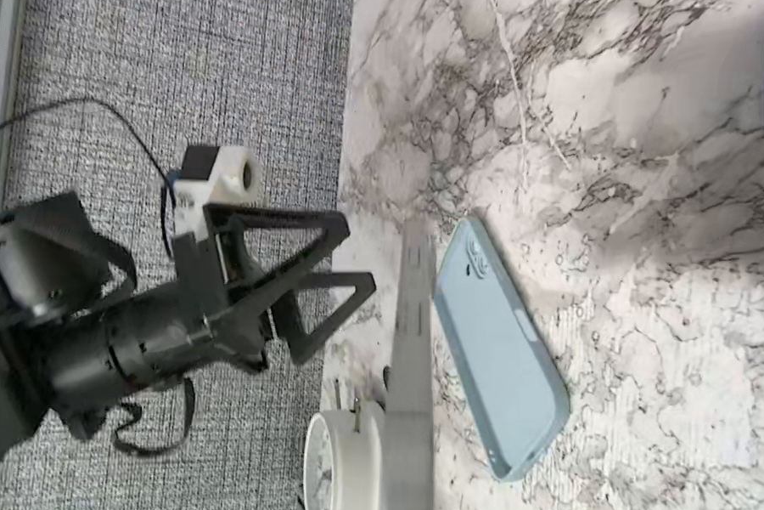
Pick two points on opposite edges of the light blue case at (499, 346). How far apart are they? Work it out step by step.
Real size ≈ 16.2 cm
Edge pixels: (457, 227), (538, 458)
Size in pixels = √((538 - 457)² + (458 - 227)²) = 245 px
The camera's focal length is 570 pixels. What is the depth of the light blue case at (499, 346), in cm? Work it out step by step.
Distance from the camera = focal length × real size / size in pixels = 570 × 16.2 / 245 = 37.7 cm
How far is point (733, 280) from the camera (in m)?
0.214
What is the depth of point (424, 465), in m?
0.084
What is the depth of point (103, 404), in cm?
35.8
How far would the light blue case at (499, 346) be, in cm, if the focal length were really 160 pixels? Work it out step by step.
Distance from the camera = focal length × real size / size in pixels = 160 × 16.2 / 245 = 10.6 cm
